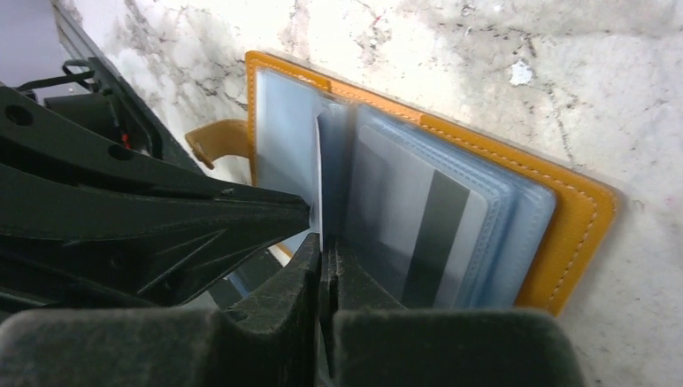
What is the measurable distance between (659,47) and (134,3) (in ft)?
1.106

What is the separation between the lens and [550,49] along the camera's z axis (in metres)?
0.091

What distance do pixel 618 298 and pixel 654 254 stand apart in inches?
0.59

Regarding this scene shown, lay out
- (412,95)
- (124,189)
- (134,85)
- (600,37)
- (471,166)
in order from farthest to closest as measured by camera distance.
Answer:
(134,85) > (124,189) > (412,95) > (471,166) > (600,37)

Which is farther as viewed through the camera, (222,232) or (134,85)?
(134,85)

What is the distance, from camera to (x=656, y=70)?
7.7 cm

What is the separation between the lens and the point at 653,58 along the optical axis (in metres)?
0.077

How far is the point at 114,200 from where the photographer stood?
0.137 metres

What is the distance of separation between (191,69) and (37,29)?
474 millimetres

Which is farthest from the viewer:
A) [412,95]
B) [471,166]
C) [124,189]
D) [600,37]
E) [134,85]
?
[134,85]

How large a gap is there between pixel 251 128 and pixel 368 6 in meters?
0.091

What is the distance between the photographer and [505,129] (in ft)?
0.343

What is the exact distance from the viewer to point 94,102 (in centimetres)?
37.1

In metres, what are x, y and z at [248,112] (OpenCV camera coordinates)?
(-0.047, -0.041, 0.193)

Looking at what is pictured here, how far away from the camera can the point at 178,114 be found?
29.2 centimetres

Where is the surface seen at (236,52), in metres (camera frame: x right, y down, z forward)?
(-0.055, -0.074, 0.201)

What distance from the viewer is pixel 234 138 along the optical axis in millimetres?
203

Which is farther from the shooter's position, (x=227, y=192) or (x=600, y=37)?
(x=227, y=192)

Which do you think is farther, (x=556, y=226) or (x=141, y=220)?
(x=141, y=220)

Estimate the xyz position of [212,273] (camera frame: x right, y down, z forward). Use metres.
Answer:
(-0.060, 0.037, 0.180)

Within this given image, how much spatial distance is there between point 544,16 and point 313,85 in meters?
0.088

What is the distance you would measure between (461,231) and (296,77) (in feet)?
0.315

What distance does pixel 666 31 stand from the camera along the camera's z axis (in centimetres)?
7.5
